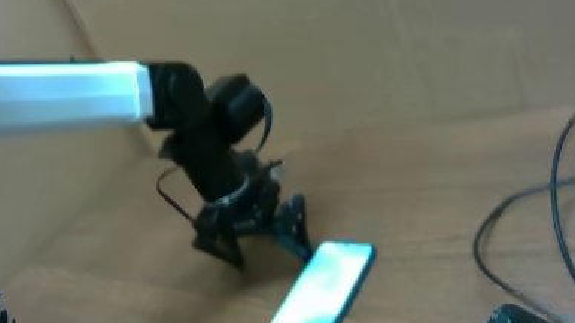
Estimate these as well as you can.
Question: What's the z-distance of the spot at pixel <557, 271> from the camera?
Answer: 442 mm.

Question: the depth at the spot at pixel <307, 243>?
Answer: 583 mm.

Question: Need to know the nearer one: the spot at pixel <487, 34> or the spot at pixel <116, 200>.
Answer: The spot at pixel <487, 34>.

